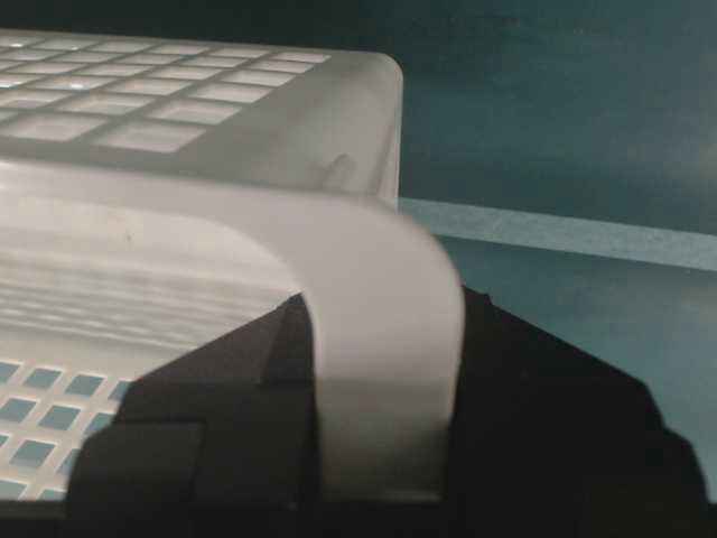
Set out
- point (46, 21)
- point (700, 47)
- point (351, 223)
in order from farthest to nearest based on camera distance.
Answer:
point (46, 21), point (700, 47), point (351, 223)

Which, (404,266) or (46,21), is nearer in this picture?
(404,266)

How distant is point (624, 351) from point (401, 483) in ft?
0.536

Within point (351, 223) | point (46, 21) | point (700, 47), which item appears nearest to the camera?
point (351, 223)

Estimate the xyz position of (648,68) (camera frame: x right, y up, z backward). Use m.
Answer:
(0.079, 0.057, -0.196)

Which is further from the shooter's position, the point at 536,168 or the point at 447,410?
the point at 536,168

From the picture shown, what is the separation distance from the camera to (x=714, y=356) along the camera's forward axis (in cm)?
23.4

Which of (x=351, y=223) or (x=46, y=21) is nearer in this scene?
(x=351, y=223)

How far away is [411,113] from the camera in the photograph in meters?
0.215

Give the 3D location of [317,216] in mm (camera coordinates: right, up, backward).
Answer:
(-4, 7, -87)

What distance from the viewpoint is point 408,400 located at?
95 millimetres

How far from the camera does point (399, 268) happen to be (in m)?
0.089

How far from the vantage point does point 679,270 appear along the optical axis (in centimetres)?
22.2

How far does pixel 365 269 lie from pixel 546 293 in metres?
0.158

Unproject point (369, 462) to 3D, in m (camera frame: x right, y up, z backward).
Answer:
(0.002, -0.025, -0.098)

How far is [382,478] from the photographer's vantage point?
9.9 cm

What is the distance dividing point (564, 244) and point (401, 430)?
5.73 inches

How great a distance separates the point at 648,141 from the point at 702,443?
0.370ft

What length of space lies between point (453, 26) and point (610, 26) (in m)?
0.041

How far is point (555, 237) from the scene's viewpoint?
225 millimetres

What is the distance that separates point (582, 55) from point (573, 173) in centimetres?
3.4

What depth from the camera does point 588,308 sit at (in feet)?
0.771

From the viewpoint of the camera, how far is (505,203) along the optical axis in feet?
0.733
